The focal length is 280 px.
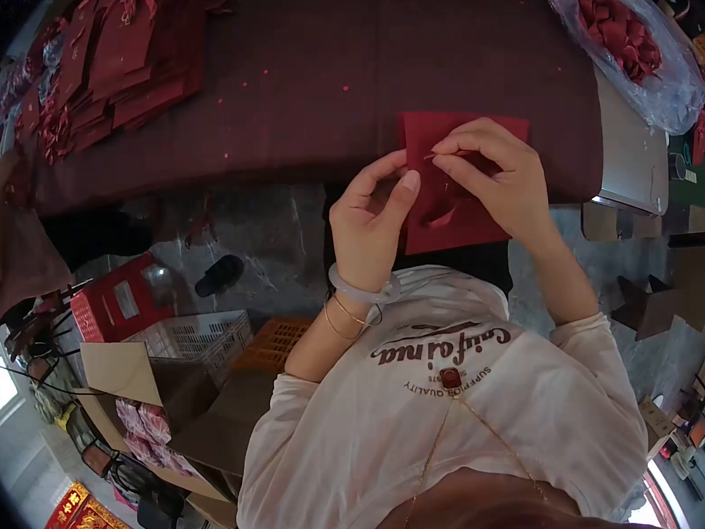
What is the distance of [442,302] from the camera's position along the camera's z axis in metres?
0.38

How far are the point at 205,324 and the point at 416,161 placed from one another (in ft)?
4.55

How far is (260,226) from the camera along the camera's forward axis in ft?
3.55

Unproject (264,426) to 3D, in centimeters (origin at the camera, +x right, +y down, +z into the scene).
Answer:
(-9.1, 16.3, 23.3)

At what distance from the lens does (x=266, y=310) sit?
1.23 metres

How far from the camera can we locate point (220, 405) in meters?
0.67

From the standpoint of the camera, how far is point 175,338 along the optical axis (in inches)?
51.17

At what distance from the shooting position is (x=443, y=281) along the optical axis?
0.42 metres

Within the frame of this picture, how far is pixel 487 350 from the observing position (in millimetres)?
237

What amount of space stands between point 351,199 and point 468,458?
0.22 meters

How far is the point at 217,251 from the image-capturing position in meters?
1.15

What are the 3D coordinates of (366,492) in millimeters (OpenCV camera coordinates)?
(7, 154, 138)

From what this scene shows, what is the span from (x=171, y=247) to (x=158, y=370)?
0.69 m

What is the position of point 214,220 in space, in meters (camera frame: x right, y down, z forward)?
(-0.614, -0.199, 1.104)

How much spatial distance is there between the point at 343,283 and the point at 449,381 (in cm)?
13.2

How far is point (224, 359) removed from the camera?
94.3 centimetres

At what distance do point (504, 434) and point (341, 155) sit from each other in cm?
29.3

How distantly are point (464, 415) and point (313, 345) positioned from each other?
176mm
